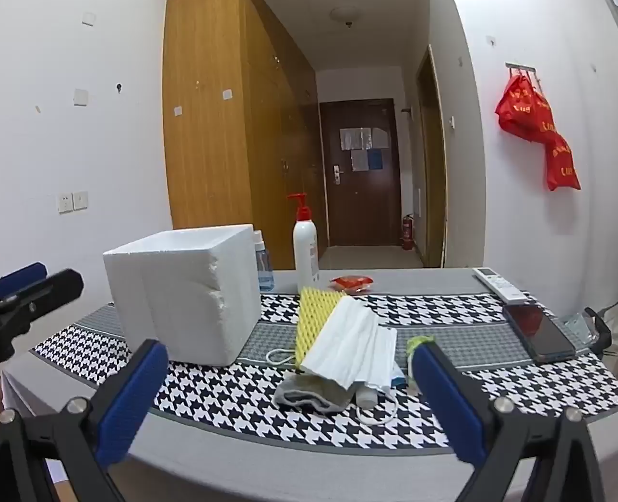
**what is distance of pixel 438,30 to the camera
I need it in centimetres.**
about 144.7 centimetres

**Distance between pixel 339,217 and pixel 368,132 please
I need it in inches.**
about 49.4 inches

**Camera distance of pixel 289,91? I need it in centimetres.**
about 241.8 centimetres

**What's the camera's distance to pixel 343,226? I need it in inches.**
about 161.4 inches

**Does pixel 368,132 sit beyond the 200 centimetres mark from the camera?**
yes

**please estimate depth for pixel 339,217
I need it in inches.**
about 160.7 inches

